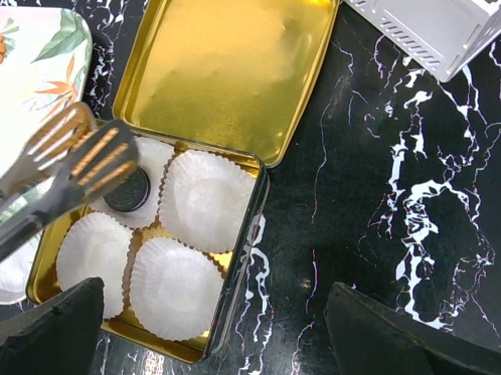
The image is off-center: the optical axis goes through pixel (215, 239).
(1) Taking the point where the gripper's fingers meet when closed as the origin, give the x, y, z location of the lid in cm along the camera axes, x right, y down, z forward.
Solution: (1.7, -18.1, 21.5)
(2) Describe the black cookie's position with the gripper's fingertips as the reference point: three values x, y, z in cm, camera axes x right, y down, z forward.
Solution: (-7.7, -6.2, 21.2)
